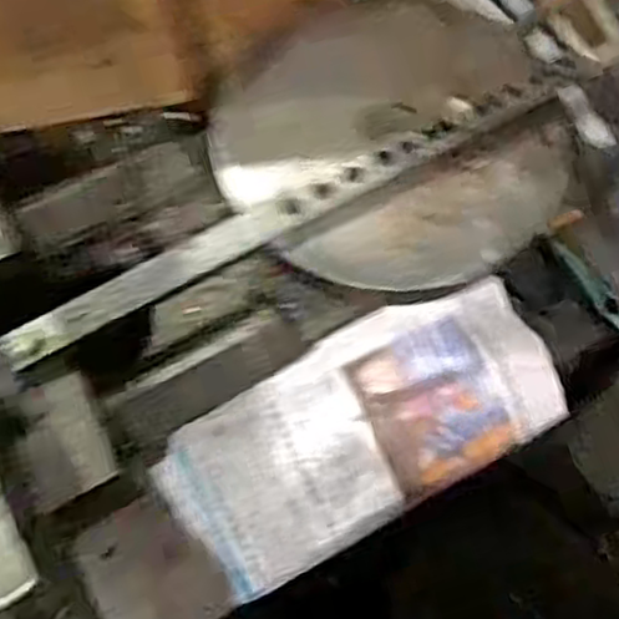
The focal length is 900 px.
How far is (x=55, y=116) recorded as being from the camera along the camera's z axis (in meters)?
0.635

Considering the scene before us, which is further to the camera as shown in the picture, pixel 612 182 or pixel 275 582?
pixel 612 182

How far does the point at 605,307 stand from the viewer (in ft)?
1.890

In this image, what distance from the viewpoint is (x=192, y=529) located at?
0.534 metres

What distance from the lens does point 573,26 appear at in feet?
2.003

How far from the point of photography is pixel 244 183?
0.477 metres

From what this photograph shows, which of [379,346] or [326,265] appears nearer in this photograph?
[326,265]

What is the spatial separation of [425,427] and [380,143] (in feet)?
0.591

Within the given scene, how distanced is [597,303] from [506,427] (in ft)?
0.337

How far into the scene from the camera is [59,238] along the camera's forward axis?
0.499 metres

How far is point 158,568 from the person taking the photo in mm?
530

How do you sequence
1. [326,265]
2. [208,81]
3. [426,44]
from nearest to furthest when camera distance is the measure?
[326,265], [426,44], [208,81]

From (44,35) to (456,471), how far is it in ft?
1.266

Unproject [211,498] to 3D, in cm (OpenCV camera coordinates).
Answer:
(-5.6, 10.9, 53.6)

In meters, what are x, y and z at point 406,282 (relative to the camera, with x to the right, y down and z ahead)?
(0.051, -0.015, 0.466)

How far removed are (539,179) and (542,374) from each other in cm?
13.9

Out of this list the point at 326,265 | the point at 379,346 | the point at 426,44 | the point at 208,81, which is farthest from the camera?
the point at 208,81

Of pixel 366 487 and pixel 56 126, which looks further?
pixel 56 126

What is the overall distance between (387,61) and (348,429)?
0.219 metres

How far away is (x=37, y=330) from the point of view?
443 millimetres

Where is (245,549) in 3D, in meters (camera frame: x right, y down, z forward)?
(-0.036, 0.139, 0.539)

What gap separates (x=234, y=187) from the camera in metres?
0.476

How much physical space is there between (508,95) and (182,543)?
31.4 centimetres
